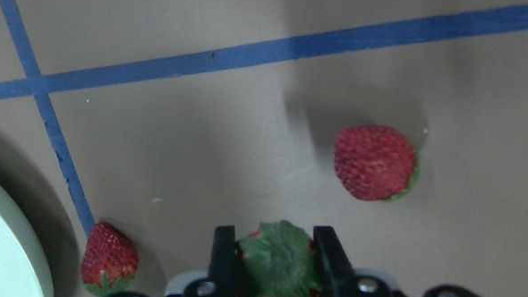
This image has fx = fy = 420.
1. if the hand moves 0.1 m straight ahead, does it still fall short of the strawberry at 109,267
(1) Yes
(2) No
(2)
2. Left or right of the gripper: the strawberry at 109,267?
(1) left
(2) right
(1)
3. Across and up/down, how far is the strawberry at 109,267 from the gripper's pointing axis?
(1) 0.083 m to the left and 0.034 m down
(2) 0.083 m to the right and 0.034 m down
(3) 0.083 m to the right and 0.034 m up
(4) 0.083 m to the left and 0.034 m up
(1)
